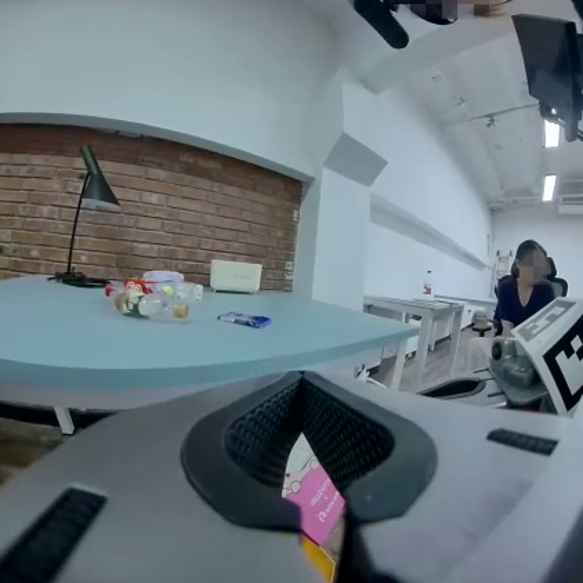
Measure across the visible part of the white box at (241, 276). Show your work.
True size ~ 19.7 cm
Opposite edges: (211, 275), (260, 278)
Apparent size = sqrt((260 - 211)**2 + (278 - 275)**2) = 49 px
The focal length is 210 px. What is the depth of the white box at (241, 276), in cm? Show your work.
Distance = focal length * true size / apparent size = 210 * 19.7 / 49 = 84.4 cm
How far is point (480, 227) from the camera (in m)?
3.307
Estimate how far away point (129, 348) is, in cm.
20.8
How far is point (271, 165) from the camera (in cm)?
99.6
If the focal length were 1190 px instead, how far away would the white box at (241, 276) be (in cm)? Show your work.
Distance = focal length * true size / apparent size = 1190 * 19.7 / 49 = 478.4 cm
